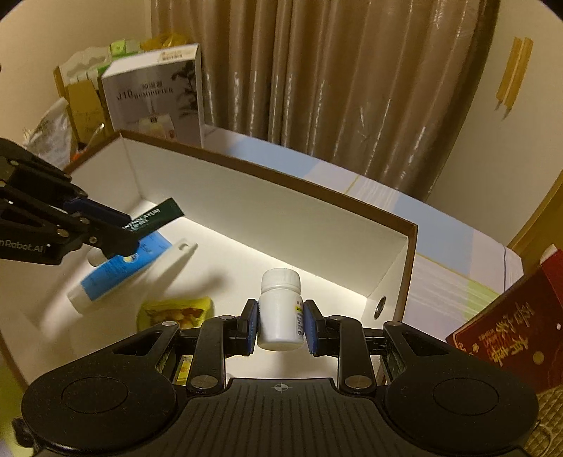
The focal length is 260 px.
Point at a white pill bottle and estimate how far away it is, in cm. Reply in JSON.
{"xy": [279, 309], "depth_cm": 12.7}
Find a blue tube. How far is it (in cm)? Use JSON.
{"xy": [119, 266], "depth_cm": 25.4}
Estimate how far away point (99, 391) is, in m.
0.044
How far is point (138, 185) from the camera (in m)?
0.324
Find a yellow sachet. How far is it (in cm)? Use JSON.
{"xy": [175, 310], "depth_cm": 23.7}
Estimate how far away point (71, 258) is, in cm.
25.5
